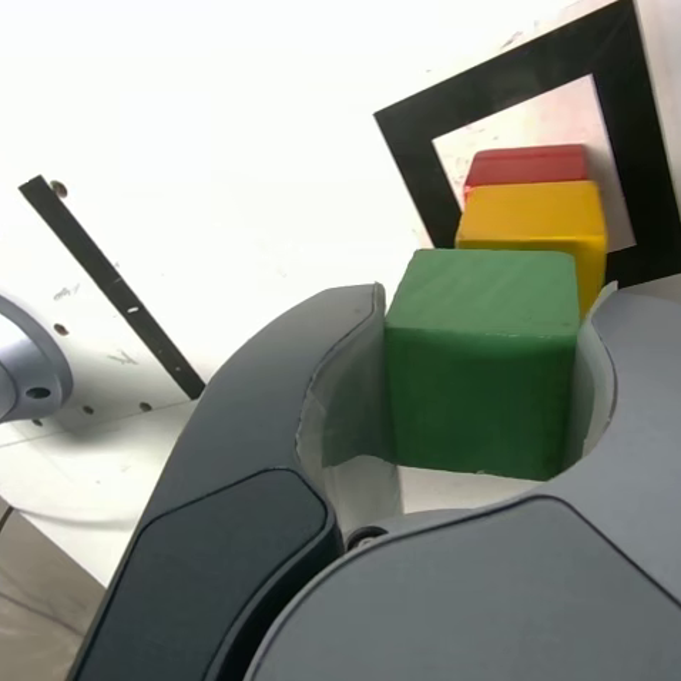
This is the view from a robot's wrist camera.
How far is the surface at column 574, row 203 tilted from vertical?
2 deg
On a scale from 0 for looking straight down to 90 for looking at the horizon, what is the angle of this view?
41 deg
